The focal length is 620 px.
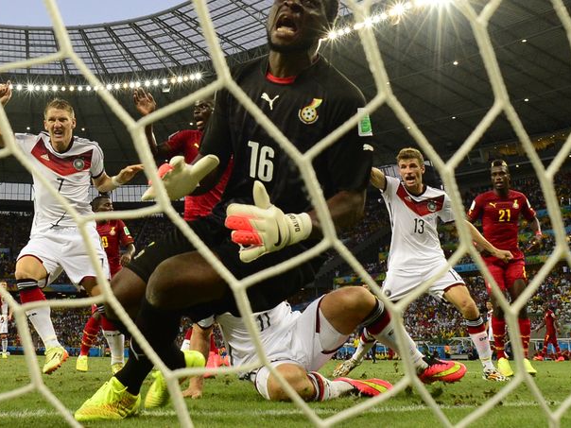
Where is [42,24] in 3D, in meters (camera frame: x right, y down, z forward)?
(-9.23, -7.20, 23.12)

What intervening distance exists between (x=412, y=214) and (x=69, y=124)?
10.2 feet

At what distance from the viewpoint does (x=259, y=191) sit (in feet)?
5.76

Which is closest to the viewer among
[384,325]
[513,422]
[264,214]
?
[264,214]

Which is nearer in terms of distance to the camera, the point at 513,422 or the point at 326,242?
the point at 326,242

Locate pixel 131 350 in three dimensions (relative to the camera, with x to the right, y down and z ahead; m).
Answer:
(-0.69, 0.61, 2.76)

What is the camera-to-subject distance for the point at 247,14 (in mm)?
20953

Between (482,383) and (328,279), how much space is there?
25905 millimetres

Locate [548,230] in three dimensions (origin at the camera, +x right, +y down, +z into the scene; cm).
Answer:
(1075, 66, 2559)

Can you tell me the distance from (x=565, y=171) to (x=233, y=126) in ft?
98.8

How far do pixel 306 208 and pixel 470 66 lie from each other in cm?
2216

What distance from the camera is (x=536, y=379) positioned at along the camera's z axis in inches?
231

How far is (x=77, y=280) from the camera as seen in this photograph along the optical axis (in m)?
4.86

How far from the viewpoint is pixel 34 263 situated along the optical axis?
15.2ft

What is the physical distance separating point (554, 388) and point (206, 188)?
129 inches

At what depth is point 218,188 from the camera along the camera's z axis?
456 cm

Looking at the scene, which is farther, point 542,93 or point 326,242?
point 542,93

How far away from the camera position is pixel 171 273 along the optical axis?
2.34 meters

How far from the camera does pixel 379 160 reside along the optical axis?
1291 inches

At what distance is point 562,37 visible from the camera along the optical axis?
21.3m

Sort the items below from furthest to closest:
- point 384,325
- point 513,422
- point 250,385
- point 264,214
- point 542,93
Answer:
point 542,93 > point 250,385 > point 384,325 > point 513,422 > point 264,214

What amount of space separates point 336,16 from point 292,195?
85 cm

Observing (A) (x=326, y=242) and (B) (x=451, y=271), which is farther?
(B) (x=451, y=271)
